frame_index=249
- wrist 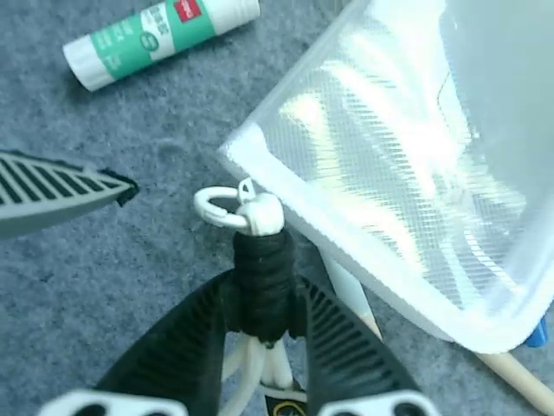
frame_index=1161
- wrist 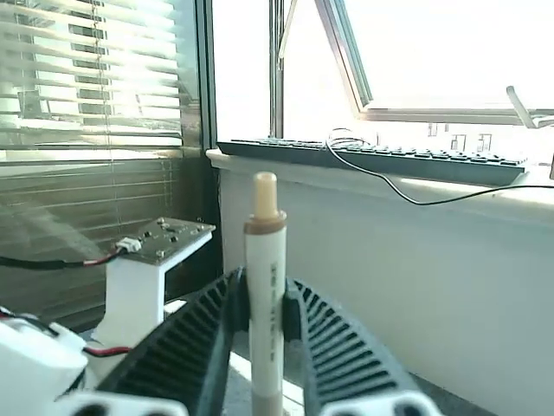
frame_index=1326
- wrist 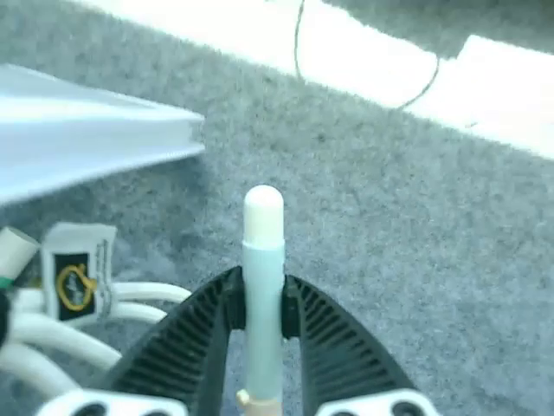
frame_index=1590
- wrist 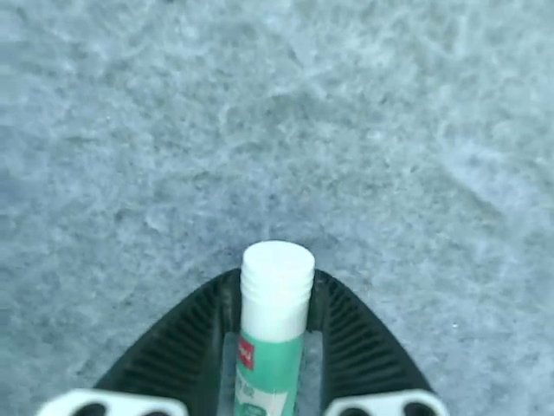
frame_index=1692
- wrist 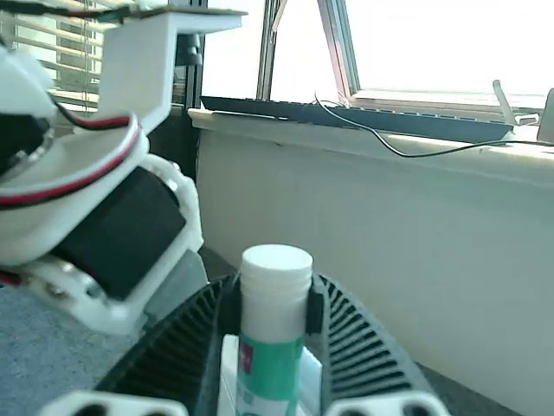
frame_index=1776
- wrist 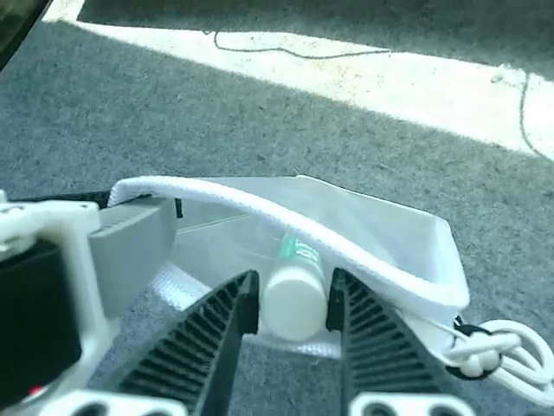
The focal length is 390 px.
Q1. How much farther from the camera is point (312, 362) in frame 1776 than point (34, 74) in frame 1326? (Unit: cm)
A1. 4.5 centimeters

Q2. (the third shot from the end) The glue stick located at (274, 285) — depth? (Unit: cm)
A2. 10.4 centimeters

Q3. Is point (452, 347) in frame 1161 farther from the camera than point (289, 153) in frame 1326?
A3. Yes

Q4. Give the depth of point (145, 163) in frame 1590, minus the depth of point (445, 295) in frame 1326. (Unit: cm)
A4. -10.6 centimeters

